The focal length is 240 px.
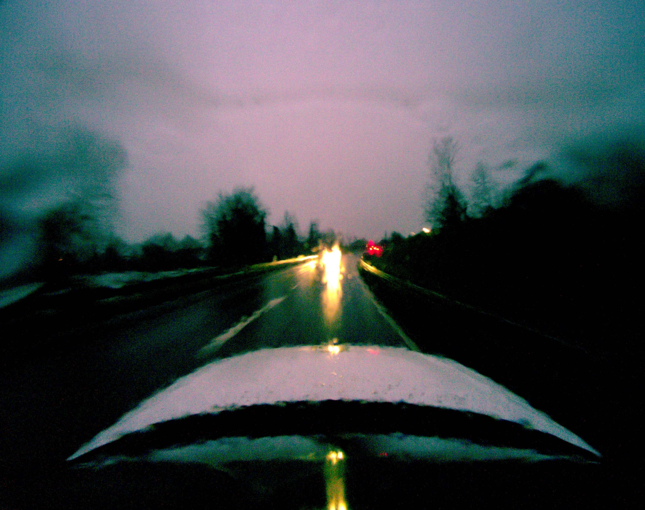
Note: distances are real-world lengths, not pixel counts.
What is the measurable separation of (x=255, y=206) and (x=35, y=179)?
15.9 m

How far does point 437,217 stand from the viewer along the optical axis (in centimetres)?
2983

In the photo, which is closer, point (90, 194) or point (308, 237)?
point (90, 194)

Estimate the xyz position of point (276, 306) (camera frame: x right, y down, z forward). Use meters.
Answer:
(-1.51, 1.56, 7.17)

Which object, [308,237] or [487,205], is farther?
[308,237]

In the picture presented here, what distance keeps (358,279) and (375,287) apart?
2960 mm

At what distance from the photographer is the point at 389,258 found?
30.7 m

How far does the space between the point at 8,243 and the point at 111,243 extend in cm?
1504

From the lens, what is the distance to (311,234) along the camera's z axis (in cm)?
5307

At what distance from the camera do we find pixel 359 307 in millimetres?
6765

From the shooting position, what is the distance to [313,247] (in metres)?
53.3

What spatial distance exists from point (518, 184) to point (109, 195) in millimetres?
20707

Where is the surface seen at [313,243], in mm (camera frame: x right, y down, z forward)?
(-3020, -2130, 53485)

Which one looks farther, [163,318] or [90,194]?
[90,194]

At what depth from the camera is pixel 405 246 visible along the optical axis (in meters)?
29.2

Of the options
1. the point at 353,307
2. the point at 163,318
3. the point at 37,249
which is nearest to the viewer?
the point at 163,318

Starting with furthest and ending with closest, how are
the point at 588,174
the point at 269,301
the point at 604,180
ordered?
the point at 588,174 > the point at 604,180 > the point at 269,301

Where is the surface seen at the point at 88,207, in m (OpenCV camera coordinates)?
(-8.44, -1.61, 8.55)

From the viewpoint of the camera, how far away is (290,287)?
35.6ft

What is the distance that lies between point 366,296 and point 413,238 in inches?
913

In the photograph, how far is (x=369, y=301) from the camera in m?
7.87

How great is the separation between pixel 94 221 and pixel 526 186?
21485mm

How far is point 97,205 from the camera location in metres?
9.42
